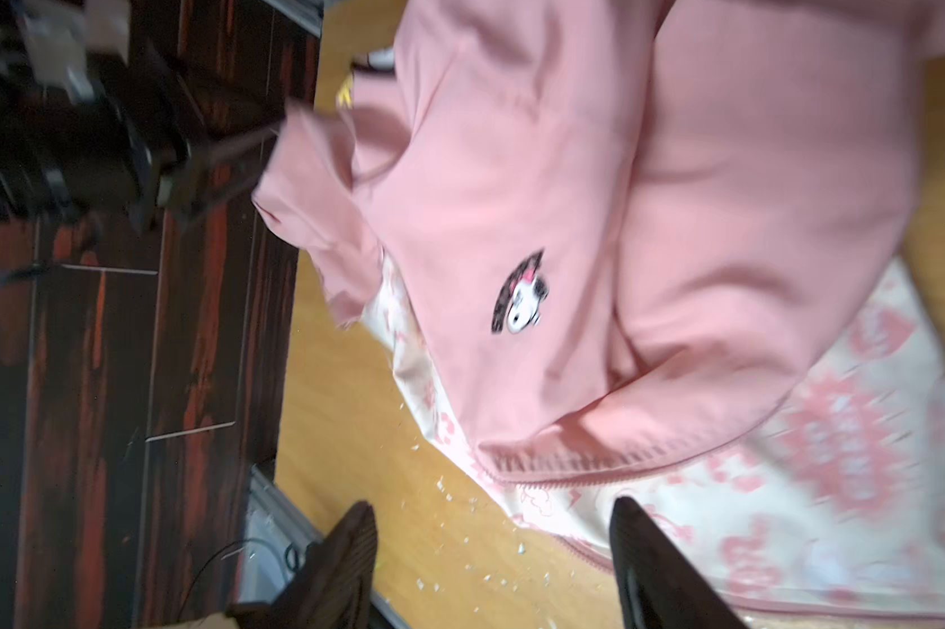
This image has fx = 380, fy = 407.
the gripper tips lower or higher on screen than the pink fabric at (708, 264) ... lower
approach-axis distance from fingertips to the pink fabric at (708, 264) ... 13.1 centimeters
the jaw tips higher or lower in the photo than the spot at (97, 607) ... higher
